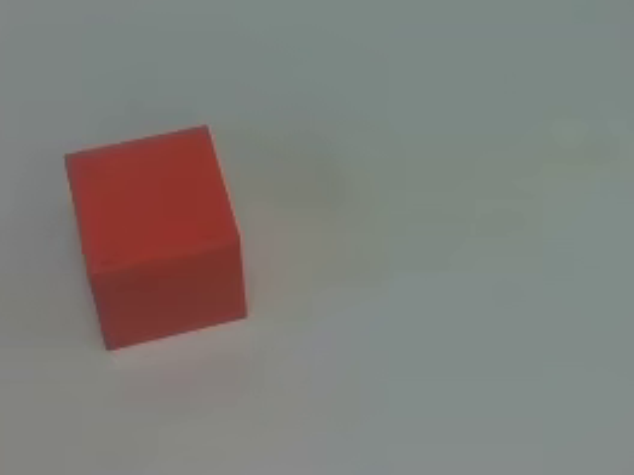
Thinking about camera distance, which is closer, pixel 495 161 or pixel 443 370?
pixel 443 370

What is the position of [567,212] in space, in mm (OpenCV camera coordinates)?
(75, -7, 433)

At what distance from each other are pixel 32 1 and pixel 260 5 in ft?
0.245

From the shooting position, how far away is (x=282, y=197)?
1.437 feet

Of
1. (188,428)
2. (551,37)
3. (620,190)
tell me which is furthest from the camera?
(551,37)

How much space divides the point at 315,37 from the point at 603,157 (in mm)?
102

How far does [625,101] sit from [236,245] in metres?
0.146

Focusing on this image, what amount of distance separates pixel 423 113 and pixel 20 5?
0.138m

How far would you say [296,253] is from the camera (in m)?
0.427

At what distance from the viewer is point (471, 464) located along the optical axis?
389 mm

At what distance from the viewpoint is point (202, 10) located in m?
0.480

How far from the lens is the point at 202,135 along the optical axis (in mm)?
401

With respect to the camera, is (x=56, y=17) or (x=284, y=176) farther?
(x=56, y=17)

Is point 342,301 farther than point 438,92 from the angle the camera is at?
No

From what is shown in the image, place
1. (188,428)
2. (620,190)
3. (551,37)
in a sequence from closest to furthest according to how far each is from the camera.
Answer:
(188,428), (620,190), (551,37)

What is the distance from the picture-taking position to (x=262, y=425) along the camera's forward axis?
0.397m

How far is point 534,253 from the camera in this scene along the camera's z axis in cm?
42.5

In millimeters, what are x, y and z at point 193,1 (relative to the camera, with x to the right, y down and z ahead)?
(-41, -78, 482)

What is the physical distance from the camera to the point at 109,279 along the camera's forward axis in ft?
1.249

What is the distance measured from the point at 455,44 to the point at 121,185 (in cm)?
13.3

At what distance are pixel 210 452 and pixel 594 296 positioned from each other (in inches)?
4.62

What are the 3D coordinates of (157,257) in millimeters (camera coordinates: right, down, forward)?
(-41, 5, 380)

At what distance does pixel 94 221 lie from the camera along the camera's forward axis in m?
0.386
